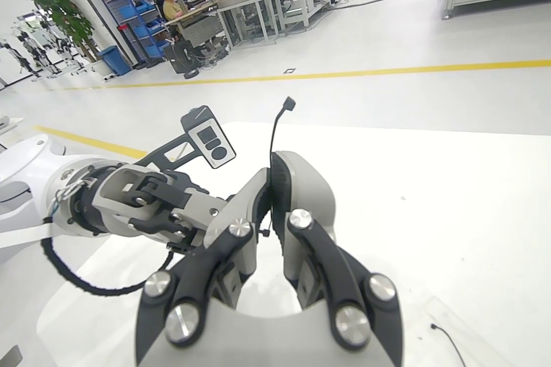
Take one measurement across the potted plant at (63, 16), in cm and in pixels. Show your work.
Actual span ≈ 53.1 cm
Edge pixels: (55, 25), (75, 5)
Span in the image = √((75 - 55)² + (25 - 5)²) = 28 px
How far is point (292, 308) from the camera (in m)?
0.29
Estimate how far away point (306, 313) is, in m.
0.06
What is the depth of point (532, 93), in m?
1.34
